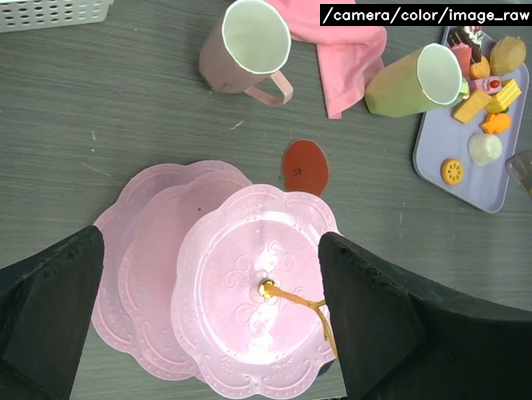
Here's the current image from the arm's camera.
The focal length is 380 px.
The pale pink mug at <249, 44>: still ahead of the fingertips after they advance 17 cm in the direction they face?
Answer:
Yep.
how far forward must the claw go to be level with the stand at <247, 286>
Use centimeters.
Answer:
About 4.4 cm.
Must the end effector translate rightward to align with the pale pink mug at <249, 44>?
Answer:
Yep.
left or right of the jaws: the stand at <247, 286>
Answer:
Right.
